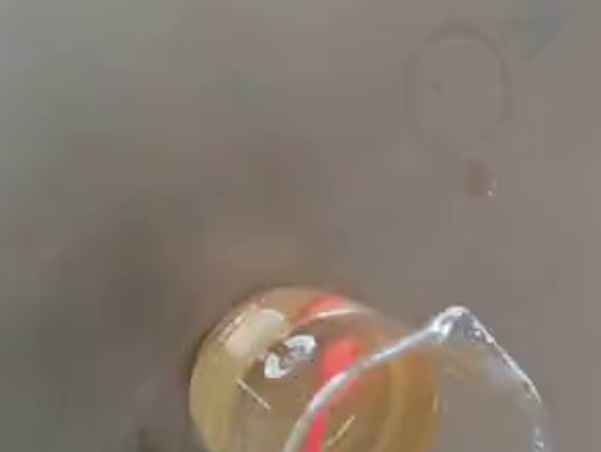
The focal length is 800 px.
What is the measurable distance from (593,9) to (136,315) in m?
0.199

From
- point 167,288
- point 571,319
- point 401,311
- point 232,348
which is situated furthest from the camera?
point 571,319

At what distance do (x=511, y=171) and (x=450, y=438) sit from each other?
109mm

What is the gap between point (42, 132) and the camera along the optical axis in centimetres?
23.5

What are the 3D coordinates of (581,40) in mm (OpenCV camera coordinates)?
(105, -69, 296)

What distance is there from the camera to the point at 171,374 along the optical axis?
25.6 cm

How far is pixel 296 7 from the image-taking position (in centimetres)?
25.7

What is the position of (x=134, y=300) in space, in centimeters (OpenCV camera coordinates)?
(-5.1, 2.4, 25.0)

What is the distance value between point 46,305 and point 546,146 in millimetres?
185

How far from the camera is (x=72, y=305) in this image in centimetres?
24.4

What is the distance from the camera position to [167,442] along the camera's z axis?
25.8 cm

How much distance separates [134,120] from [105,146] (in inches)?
0.46

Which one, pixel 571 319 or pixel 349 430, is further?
pixel 571 319

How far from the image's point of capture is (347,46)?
0.867 feet

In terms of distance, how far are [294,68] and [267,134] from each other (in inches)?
0.88

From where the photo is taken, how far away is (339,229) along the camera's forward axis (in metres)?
0.271

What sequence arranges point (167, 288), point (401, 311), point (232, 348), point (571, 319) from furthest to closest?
1. point (571, 319)
2. point (401, 311)
3. point (167, 288)
4. point (232, 348)

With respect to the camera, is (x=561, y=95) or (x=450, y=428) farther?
(x=561, y=95)

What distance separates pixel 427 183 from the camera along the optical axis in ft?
0.921

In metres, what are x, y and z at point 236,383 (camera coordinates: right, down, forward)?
(-0.017, 0.044, 0.218)

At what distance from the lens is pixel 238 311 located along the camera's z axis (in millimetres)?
255

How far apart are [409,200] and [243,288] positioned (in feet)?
0.217

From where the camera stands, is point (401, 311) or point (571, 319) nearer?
point (401, 311)
